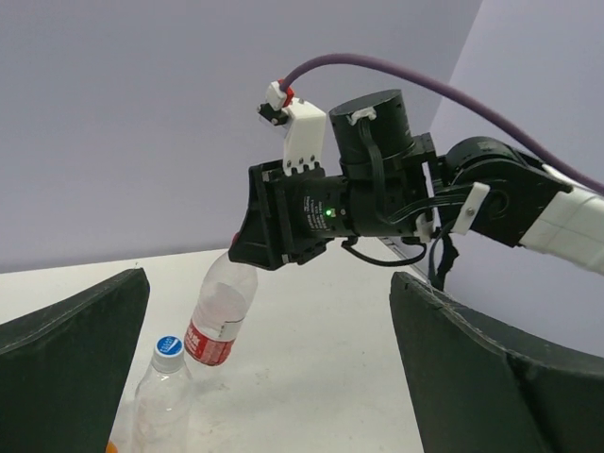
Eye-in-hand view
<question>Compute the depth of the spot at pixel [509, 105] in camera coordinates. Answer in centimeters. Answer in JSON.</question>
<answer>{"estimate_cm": 89.2}</answer>
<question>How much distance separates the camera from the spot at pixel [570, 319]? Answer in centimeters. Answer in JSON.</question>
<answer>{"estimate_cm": 81.9}</answer>
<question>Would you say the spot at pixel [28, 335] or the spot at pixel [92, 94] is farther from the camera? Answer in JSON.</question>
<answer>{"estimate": "spot at pixel [92, 94]"}</answer>
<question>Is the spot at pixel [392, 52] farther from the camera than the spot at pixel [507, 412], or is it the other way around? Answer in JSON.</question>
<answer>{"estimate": "spot at pixel [392, 52]"}</answer>
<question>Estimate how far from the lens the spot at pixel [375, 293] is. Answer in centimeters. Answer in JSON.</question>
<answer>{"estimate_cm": 91.8}</answer>
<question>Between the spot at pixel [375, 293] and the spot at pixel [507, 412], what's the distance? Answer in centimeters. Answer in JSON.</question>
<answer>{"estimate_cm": 86.1}</answer>
